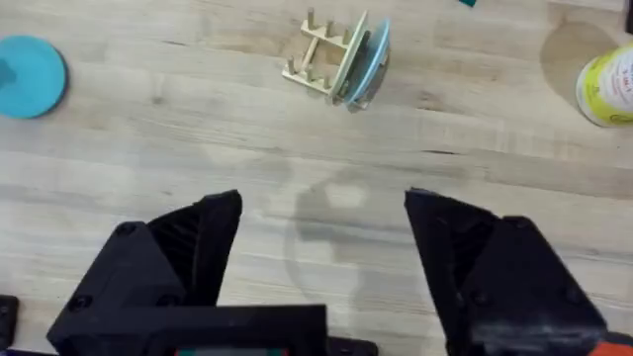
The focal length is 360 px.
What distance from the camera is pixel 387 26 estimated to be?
1.332ft

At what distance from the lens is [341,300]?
1.667 ft

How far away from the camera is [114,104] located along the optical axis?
1.661ft

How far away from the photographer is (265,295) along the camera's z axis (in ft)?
1.657

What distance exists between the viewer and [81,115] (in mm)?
505

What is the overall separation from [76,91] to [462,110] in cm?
54.5

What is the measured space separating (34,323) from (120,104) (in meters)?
0.323

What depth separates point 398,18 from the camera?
1.707 feet

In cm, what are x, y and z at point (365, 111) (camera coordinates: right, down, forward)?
(6.3, -8.8, 51.5)

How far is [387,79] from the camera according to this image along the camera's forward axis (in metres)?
0.517

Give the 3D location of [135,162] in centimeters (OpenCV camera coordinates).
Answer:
(-25.9, -1.4, 50.5)

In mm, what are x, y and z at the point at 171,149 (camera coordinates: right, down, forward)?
(-209, -32, 507)

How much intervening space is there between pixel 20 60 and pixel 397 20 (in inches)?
20.87

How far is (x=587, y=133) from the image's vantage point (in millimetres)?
523

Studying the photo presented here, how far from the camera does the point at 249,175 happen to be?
0.509 meters

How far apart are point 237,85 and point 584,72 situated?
0.493m

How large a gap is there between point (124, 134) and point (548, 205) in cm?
61.0

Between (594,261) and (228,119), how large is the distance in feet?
1.842
